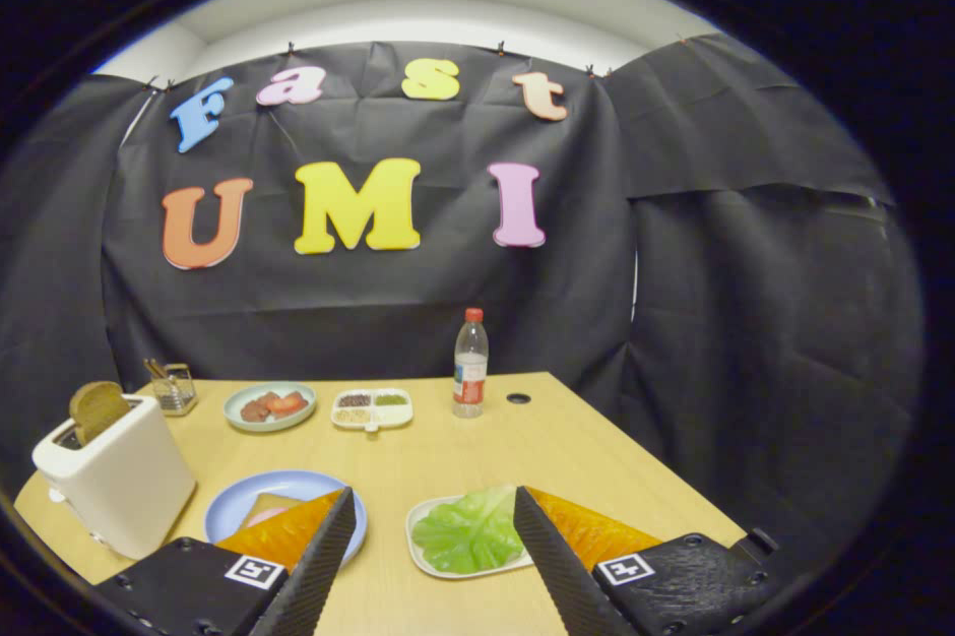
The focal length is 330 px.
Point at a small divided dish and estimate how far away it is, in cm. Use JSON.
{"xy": [372, 409], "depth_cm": 61.9}
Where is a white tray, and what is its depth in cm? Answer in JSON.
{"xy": [418, 556], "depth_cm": 27.7}
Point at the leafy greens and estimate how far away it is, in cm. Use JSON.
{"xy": [467, 531], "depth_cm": 31.0}
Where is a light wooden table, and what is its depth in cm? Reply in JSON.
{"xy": [445, 452], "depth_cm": 51.1}
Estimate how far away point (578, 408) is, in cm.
65.3
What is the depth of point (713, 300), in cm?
63.7
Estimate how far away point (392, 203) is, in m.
0.82
